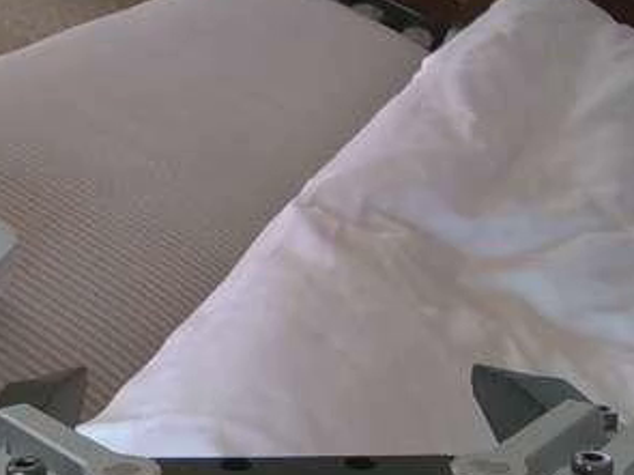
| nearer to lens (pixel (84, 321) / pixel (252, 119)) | pixel (84, 321) |
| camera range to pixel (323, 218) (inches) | 23.2 |
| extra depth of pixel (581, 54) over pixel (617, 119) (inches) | 7.3 |
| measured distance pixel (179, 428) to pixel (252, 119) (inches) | 29.5 |
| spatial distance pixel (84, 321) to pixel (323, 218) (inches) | 8.8 |
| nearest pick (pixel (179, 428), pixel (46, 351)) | pixel (179, 428) |
